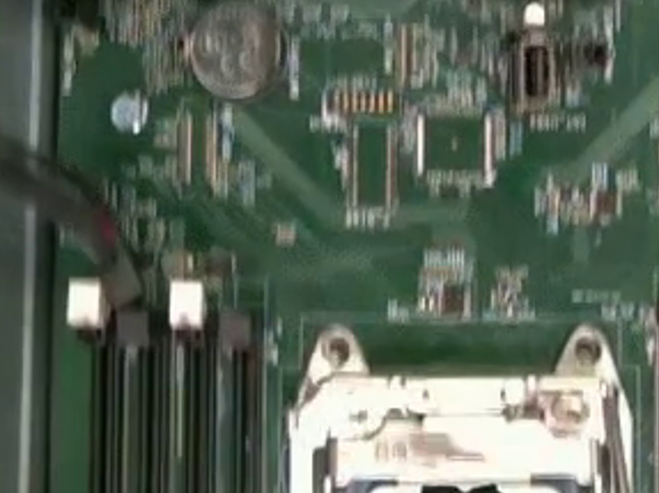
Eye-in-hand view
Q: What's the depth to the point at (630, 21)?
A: Its depth is about 19.6 centimetres.
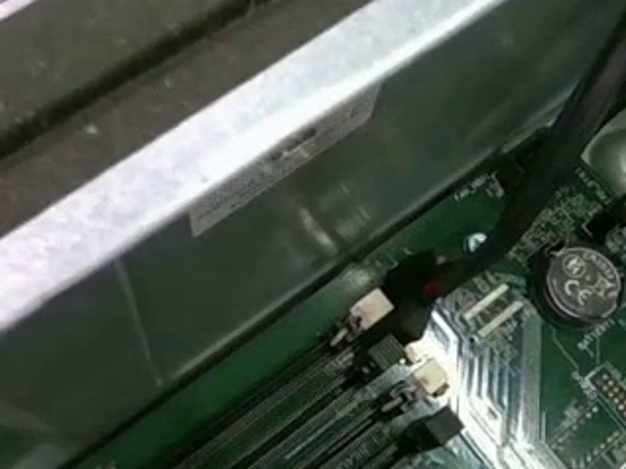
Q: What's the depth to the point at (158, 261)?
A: Its depth is about 10.1 centimetres.
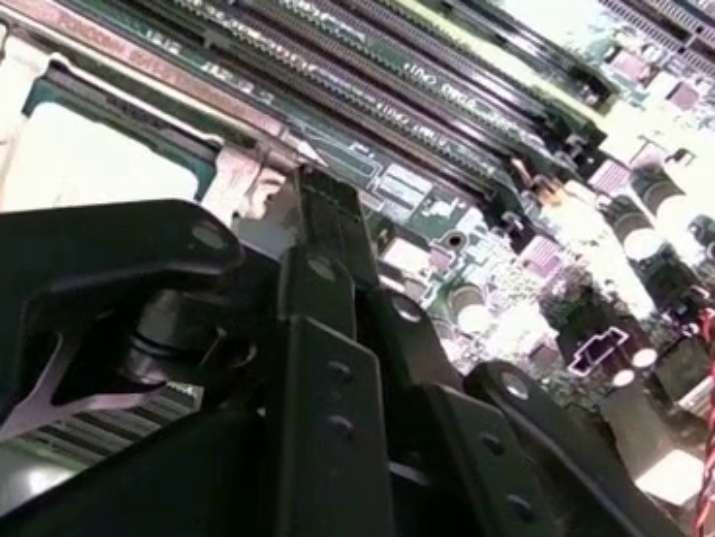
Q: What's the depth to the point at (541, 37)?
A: Its depth is about 15.9 centimetres.
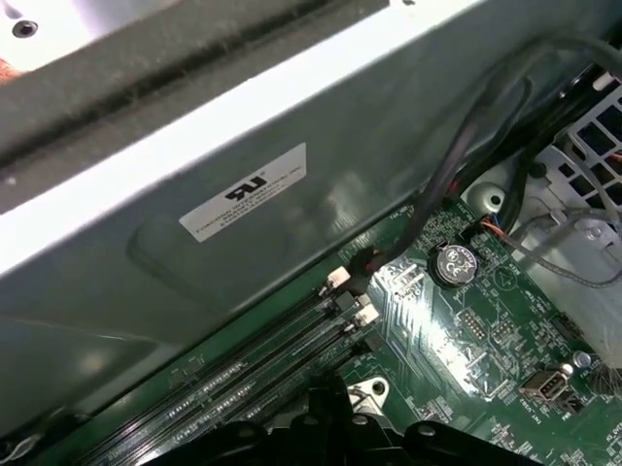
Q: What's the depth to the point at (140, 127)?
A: Its depth is about 4.0 centimetres.
